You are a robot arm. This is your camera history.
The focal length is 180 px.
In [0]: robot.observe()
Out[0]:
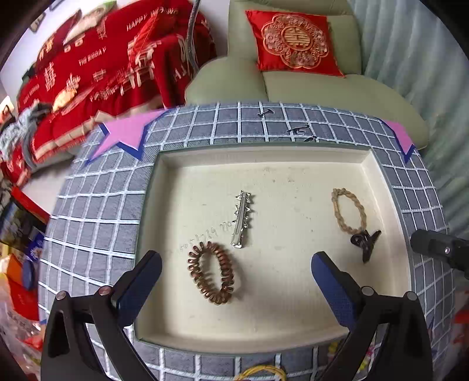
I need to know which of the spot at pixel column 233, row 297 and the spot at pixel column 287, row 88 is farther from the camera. The spot at pixel column 287, row 88
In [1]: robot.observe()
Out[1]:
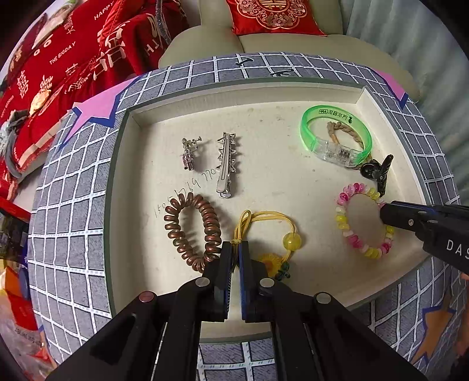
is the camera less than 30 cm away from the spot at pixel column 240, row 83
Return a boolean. True
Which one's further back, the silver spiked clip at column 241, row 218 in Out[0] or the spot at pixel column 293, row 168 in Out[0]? The spot at pixel column 293, row 168 in Out[0]
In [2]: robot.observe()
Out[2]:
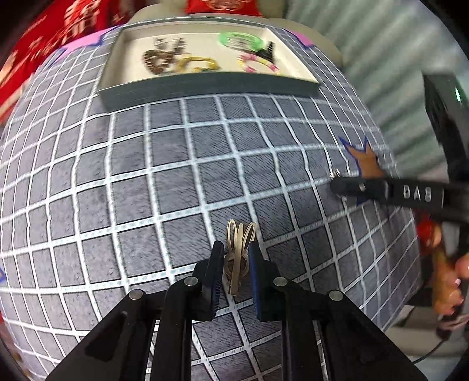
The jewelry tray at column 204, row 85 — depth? 17 cm
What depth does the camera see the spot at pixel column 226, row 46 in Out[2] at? 22 cm
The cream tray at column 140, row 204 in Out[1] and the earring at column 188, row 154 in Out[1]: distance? 6 cm
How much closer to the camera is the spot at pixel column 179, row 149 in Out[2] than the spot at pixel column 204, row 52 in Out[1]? 20 cm
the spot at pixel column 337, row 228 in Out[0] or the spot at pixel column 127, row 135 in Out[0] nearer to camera The spot at pixel column 337, row 228 in Out[0]
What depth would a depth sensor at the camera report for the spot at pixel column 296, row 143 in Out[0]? 20 cm
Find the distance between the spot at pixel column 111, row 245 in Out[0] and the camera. 18 cm
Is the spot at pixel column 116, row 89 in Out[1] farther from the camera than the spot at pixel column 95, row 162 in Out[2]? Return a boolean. True
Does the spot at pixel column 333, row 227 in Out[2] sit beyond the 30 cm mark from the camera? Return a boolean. False
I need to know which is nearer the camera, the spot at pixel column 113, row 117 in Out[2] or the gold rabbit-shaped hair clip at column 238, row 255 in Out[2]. The gold rabbit-shaped hair clip at column 238, row 255 in Out[2]
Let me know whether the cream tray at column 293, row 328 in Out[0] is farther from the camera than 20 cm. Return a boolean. False
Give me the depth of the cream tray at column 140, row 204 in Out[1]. 15 cm
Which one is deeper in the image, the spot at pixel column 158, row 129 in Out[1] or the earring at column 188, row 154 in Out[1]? The spot at pixel column 158, row 129 in Out[1]
